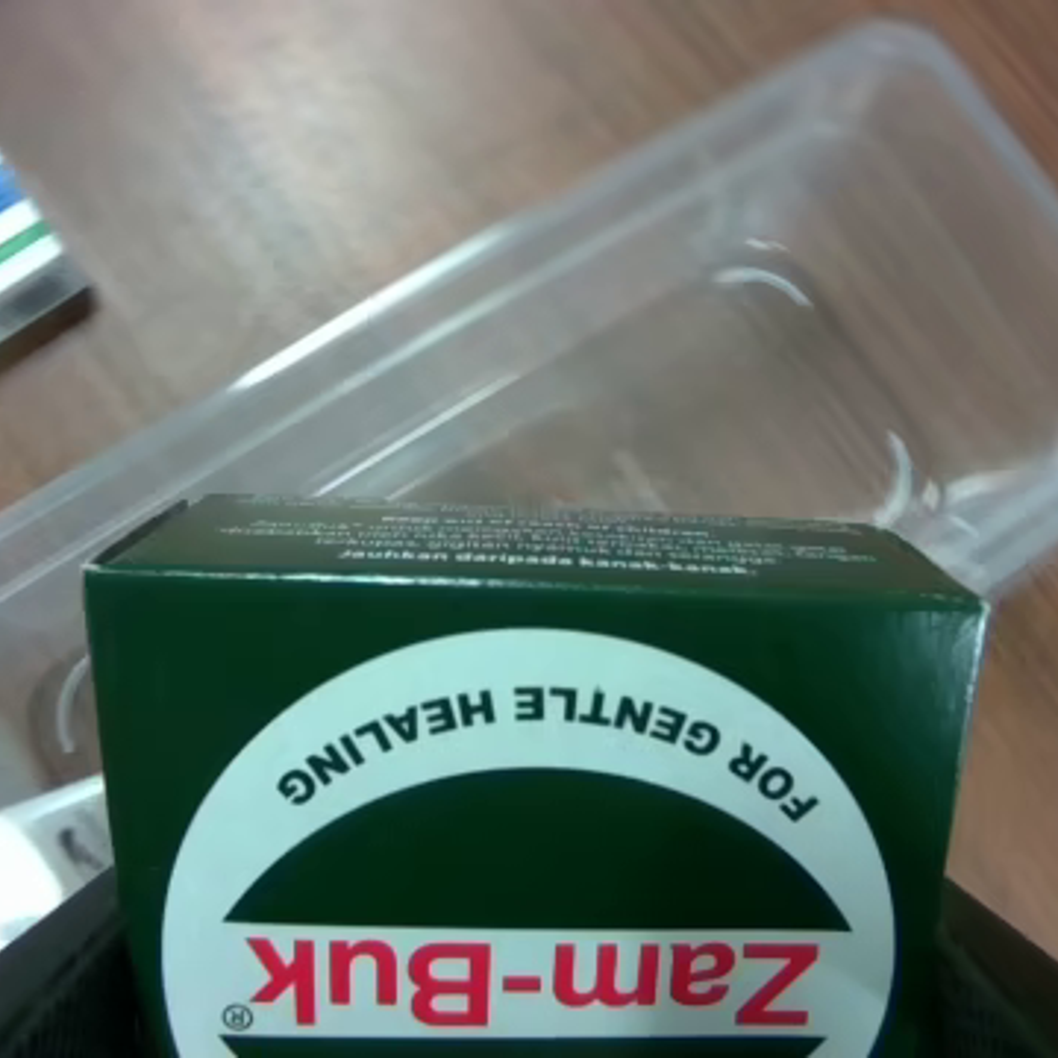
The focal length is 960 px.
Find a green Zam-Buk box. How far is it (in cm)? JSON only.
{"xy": [533, 753], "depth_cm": 6.9}
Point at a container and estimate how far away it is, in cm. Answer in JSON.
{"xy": [806, 324], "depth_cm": 33.0}
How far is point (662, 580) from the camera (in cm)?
6.9
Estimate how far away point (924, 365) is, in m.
0.33
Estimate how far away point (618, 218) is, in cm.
33.1
